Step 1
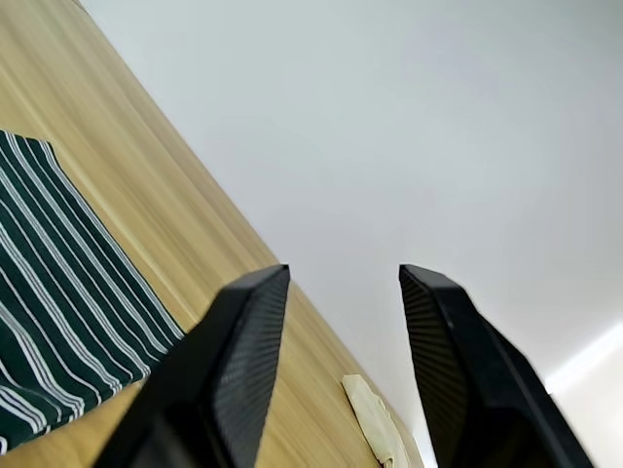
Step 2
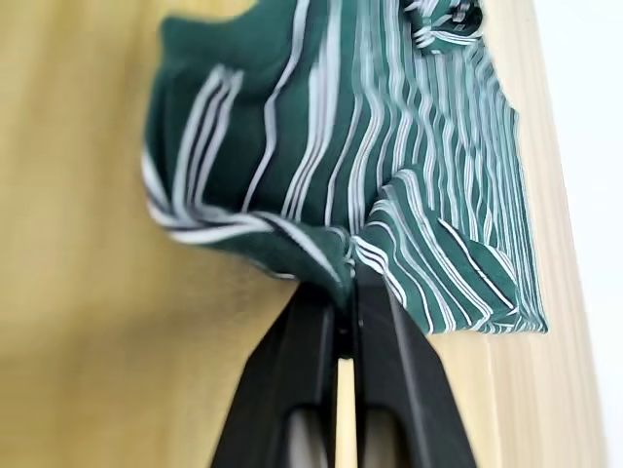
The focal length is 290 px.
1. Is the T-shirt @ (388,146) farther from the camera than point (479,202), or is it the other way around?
point (479,202)
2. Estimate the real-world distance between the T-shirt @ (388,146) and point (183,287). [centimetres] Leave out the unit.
13.7
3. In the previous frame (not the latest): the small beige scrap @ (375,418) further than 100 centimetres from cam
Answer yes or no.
No
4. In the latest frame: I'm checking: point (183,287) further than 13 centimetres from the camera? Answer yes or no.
No
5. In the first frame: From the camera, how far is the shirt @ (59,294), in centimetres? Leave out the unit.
20.6
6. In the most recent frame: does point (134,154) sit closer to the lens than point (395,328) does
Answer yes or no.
No
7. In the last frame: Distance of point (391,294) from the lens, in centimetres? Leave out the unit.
7.5
